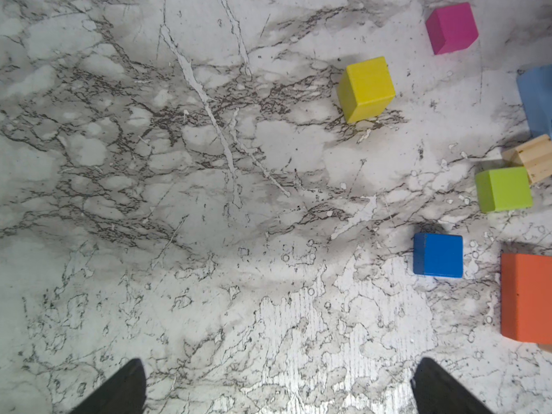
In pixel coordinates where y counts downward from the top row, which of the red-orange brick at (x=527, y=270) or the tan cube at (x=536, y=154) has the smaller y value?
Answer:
the tan cube
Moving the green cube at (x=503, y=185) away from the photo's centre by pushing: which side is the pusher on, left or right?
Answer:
left
